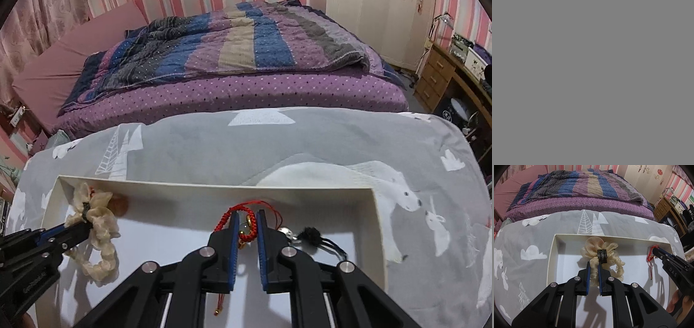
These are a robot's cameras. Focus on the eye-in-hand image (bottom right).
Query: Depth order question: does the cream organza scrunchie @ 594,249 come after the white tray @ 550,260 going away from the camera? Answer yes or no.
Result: yes
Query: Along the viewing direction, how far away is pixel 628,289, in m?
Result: around 0.064 metres
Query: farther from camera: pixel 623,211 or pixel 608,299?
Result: pixel 623,211
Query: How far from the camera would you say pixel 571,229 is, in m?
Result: around 0.169 metres
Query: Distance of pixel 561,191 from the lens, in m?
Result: around 0.622 metres
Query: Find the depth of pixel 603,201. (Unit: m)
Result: around 0.680 metres
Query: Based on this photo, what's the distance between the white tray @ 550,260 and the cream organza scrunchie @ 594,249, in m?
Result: around 0.074 metres
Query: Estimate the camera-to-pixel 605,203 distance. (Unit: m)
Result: around 0.683 metres
